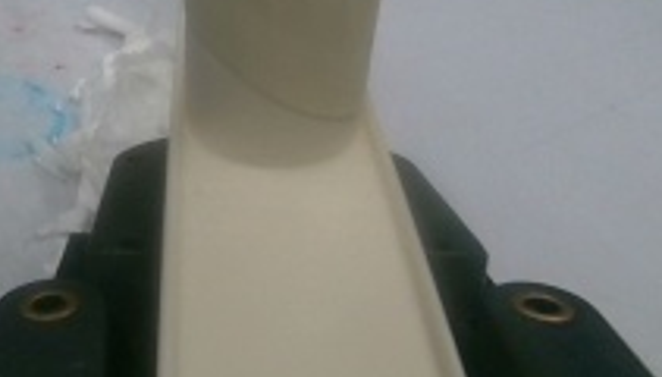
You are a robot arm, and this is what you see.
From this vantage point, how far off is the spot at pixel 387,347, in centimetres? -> The camera is 7.4 centimetres from the spot at pixel 387,347.
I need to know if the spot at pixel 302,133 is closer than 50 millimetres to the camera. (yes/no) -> No.
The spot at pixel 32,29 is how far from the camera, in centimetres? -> Its depth is about 26.2 centimetres.
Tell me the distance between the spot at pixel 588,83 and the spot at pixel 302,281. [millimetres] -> About 281 millimetres.
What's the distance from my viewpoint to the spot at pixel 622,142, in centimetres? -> Looks like 30.3 centimetres.
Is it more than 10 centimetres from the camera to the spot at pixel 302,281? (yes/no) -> No.
